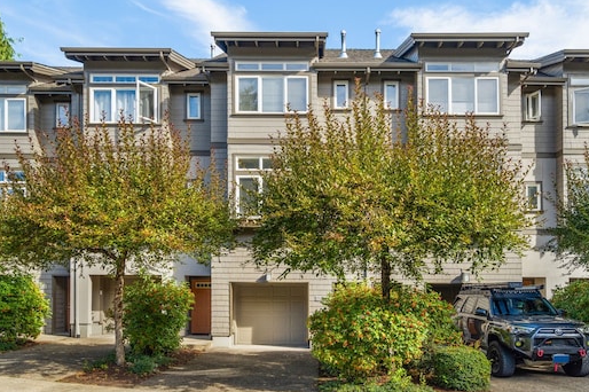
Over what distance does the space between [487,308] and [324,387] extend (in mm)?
5033

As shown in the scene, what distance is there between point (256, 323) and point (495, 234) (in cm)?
1125

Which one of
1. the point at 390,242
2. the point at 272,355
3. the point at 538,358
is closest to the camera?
the point at 390,242

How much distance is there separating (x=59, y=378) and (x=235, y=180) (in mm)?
7857

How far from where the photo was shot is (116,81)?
19.4 m

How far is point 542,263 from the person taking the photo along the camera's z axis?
18.7m

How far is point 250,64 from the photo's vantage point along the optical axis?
18.3 meters

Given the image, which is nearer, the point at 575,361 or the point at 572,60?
the point at 575,361

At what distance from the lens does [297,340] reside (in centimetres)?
1908

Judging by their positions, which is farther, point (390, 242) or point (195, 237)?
point (195, 237)

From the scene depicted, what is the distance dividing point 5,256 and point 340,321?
28.9 feet

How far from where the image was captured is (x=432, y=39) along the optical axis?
18.0 m

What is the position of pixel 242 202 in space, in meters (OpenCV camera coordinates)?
(-1.28, 0.16, 13.13)

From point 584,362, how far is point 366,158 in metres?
7.23

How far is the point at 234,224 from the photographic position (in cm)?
1342

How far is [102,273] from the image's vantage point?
1976 cm

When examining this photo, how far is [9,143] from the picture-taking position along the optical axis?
793 inches

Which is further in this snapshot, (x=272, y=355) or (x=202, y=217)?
(x=272, y=355)

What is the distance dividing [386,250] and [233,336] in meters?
9.91

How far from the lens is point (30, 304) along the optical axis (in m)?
16.5

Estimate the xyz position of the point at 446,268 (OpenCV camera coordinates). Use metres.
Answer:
(5.16, 2.47, 17.79)

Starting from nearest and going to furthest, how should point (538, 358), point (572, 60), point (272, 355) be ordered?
point (538, 358) < point (272, 355) < point (572, 60)

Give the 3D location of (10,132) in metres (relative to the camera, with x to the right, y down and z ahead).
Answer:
(-10.46, -2.34, 20.17)
